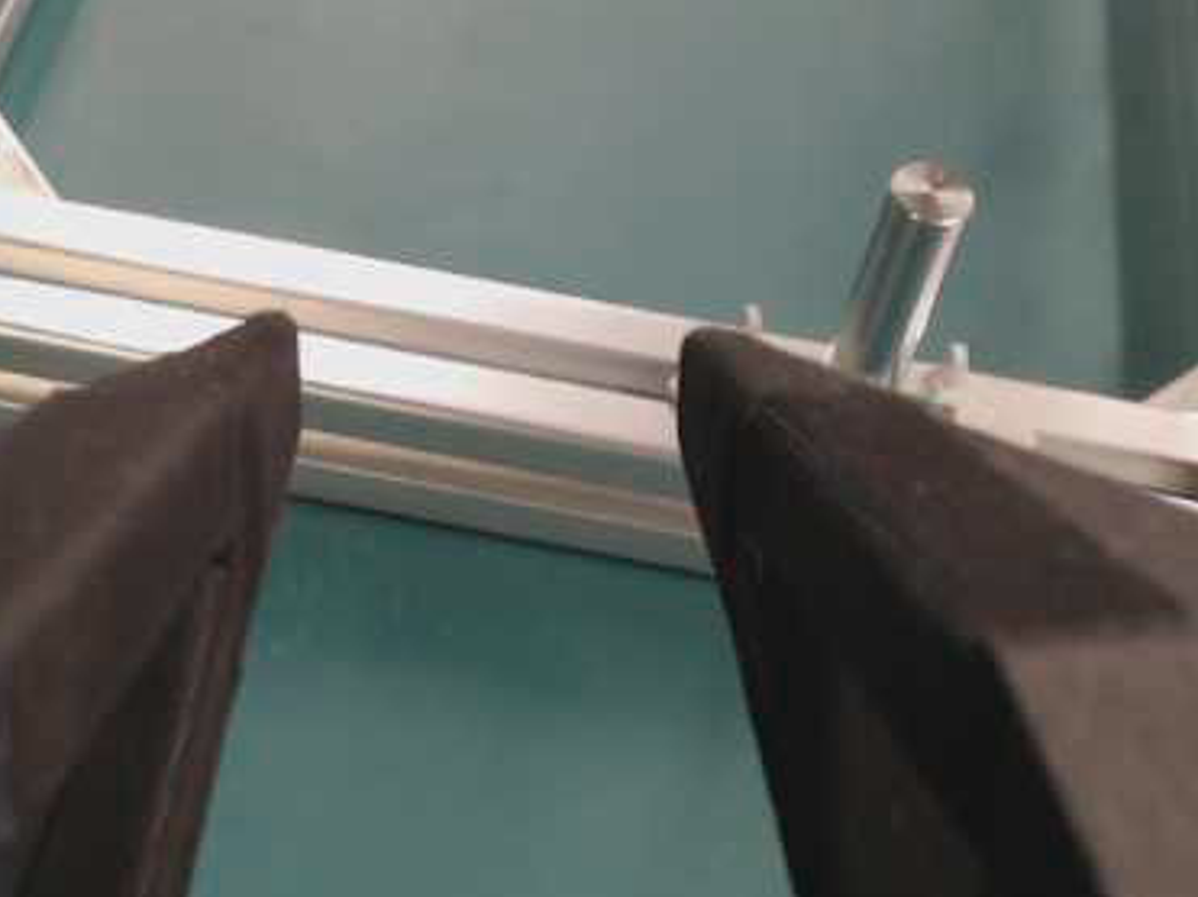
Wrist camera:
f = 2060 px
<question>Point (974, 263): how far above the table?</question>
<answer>It's 0.0 cm up.</answer>
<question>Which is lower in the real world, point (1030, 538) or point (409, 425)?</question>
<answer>It's point (409, 425).</answer>
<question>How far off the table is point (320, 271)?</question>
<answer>Its height is 2.4 cm.</answer>
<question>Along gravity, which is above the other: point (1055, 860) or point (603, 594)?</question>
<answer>It's point (1055, 860).</answer>
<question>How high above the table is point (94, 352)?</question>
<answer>Its height is 2.3 cm.</answer>
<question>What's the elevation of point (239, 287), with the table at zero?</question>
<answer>Its height is 2.4 cm.</answer>
